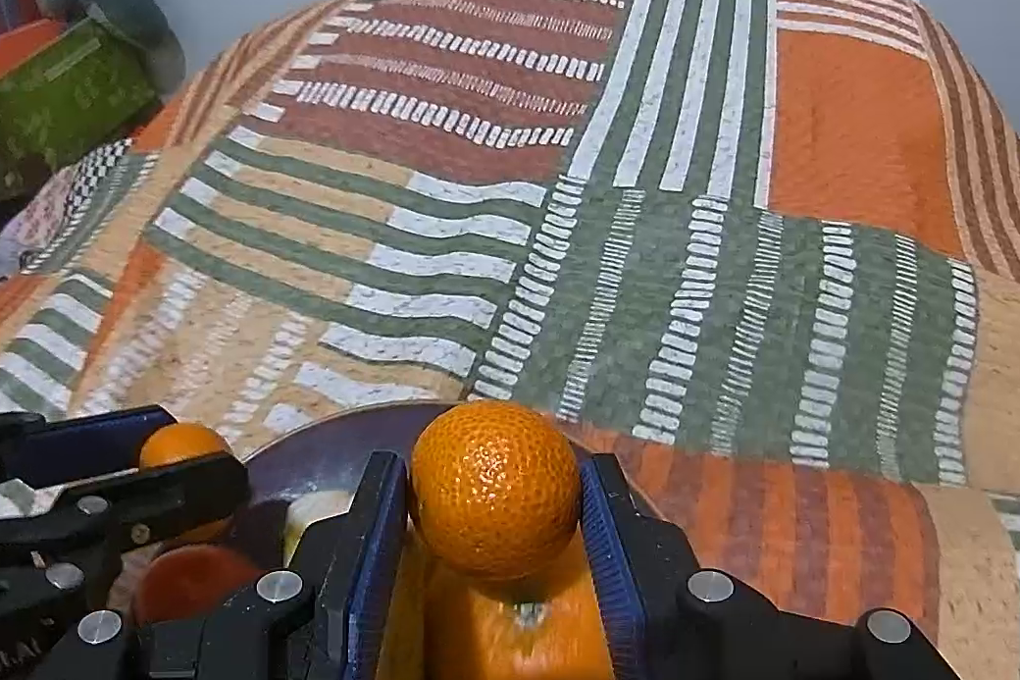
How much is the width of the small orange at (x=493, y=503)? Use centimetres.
3.4 cm
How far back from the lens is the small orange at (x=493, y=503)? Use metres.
0.104 m
